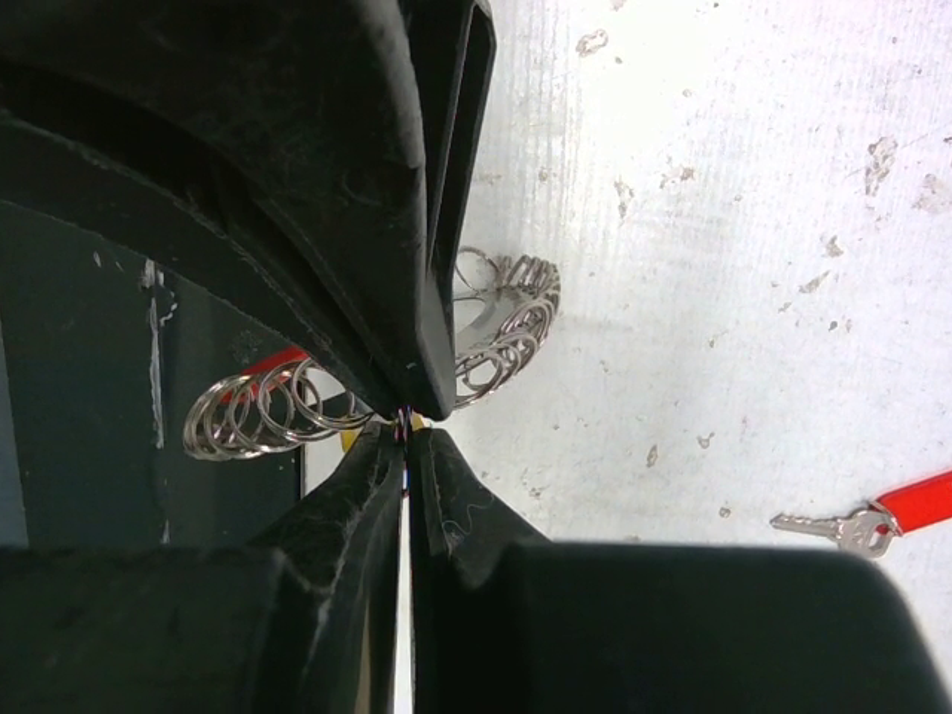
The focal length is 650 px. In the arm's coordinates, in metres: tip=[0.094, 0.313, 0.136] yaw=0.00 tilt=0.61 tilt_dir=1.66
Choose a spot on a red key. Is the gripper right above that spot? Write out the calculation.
Red key: pixel (940, 497)
Where the gripper would land: (404, 434)
Offset right in the image: about 0.231 m
Offset up in the image: about -0.078 m
Image right, in the arm's axes = (cos(yaw), sin(yaw)) = (cos(0.00), sin(0.00)) = (1.000, 0.000)
Image up, in the arm's axes = (-sin(yaw), cos(yaw)) = (0.000, 1.000)
Move = offset right * image right + offset up * image up = 0.231 * (1.000, 0.000) + (-0.078) * (0.000, 1.000) = (0.231, -0.078) m
Target = tip + move = (0.094, 0.313) + (0.231, -0.078) = (0.325, 0.235) m
Length of the move = sqrt(0.231^2 + (-0.078)^2) = 0.244 m
Lined up (within 0.02 m)? 0.244 >= 0.02, so no
